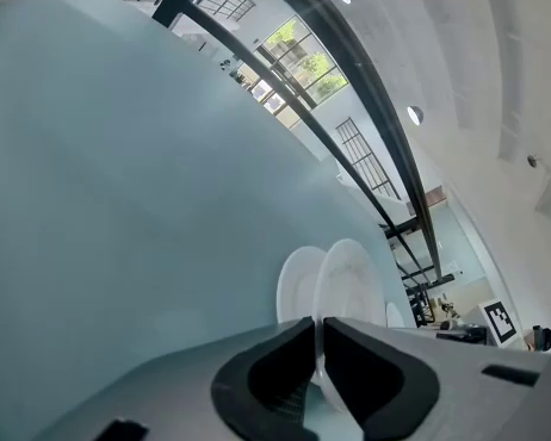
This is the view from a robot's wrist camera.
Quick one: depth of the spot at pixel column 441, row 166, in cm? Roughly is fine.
334 cm

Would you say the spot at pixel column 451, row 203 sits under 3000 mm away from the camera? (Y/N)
N

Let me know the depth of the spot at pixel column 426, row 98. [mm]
3691 mm

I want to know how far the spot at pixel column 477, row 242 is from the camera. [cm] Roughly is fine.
309 cm

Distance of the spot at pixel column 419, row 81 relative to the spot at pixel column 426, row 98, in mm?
570 mm

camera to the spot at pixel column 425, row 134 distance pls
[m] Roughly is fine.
3.97 m

